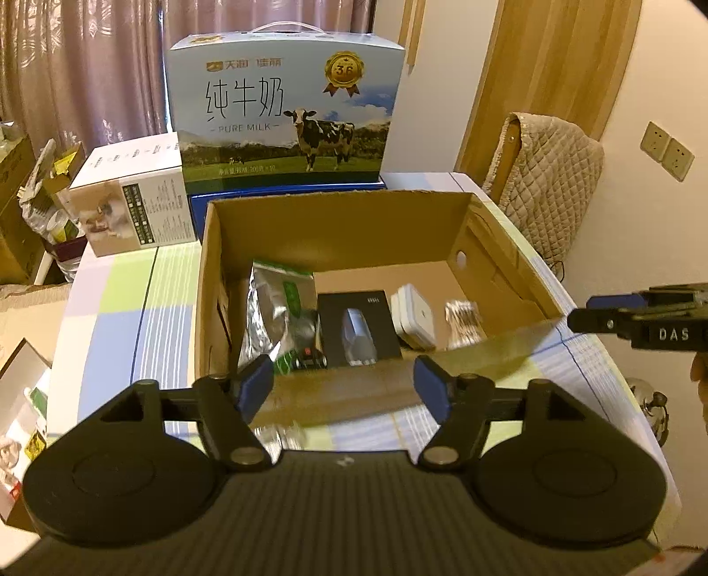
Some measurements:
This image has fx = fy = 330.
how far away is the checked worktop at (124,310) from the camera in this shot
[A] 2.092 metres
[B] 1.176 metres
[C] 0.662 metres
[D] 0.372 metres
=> [D] 0.372 metres
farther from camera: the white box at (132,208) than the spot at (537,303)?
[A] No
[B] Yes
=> [B] Yes
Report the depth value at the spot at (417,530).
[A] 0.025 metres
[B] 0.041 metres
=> [B] 0.041 metres
